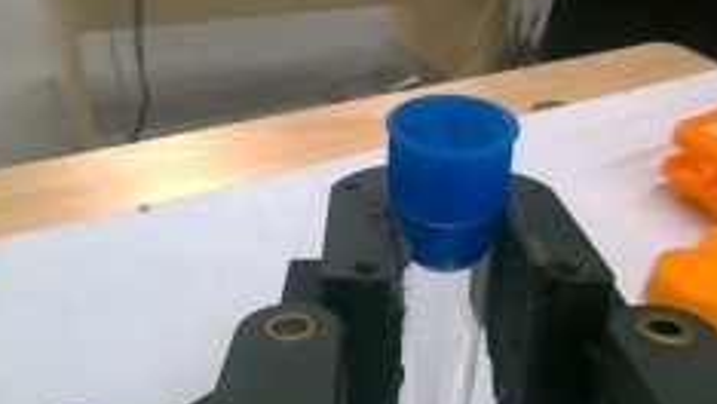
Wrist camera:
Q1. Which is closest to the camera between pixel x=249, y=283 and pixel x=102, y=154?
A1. Pixel x=249, y=283

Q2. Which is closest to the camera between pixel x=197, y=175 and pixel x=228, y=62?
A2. Pixel x=197, y=175

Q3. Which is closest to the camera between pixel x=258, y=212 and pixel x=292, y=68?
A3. Pixel x=258, y=212

